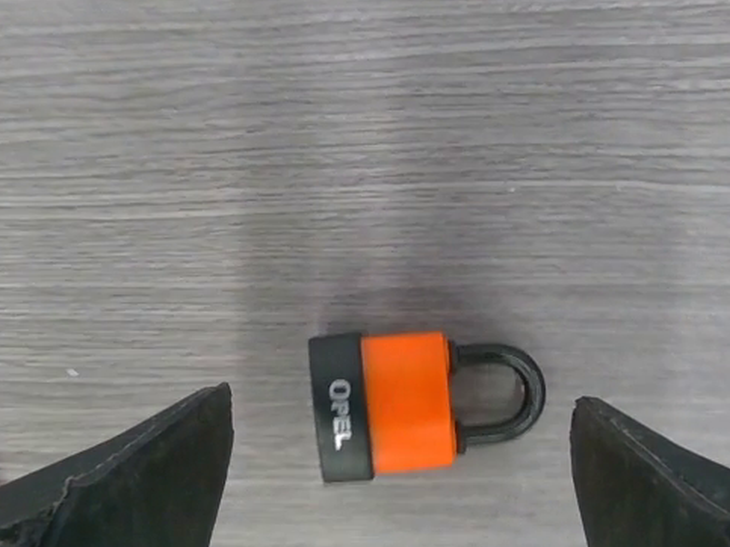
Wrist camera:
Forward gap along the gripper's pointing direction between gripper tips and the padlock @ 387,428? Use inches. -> around 0.8 in
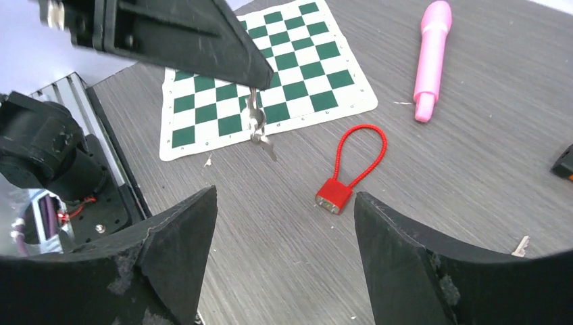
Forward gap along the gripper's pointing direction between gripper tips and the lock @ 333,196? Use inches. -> around 4.1 in
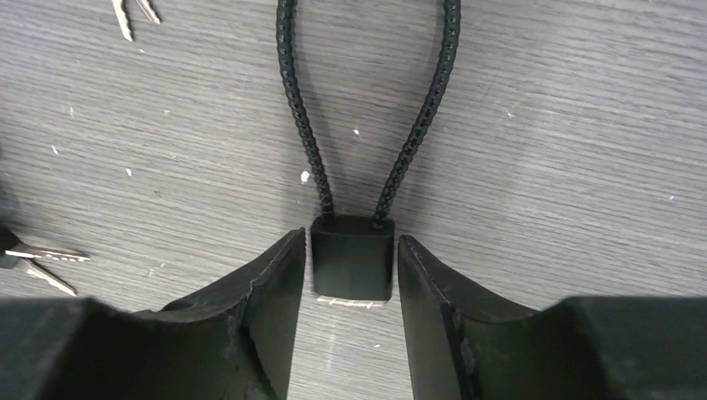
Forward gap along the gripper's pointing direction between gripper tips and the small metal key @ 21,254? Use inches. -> around 0.6 in
